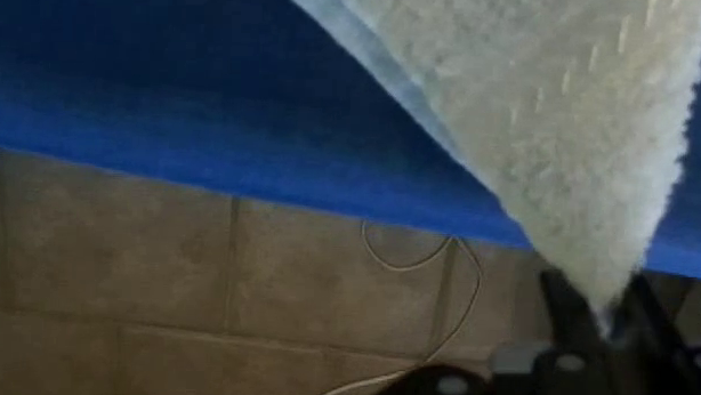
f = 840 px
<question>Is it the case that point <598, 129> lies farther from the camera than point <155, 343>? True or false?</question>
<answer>false</answer>
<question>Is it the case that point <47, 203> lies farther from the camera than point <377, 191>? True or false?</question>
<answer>true</answer>
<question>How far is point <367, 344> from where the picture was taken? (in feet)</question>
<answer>approximately 4.1 ft</answer>
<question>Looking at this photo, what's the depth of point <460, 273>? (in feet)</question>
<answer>approximately 3.9 ft</answer>
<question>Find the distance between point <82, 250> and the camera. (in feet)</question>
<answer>approximately 4.0 ft</answer>
